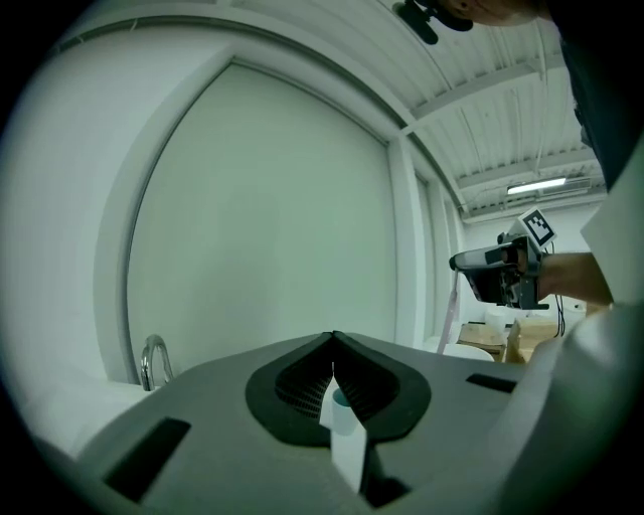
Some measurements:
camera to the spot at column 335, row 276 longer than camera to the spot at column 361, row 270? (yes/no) no
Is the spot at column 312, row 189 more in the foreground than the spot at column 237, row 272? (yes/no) no
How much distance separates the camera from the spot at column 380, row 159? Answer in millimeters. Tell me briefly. About 1251 millimeters from the camera.
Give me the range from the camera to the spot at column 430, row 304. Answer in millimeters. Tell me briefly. Close to 1596 millimeters.
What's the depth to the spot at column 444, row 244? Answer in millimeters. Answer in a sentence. It's about 1724 millimeters away.
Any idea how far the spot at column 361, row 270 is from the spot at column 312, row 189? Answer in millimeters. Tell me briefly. ~558 millimeters
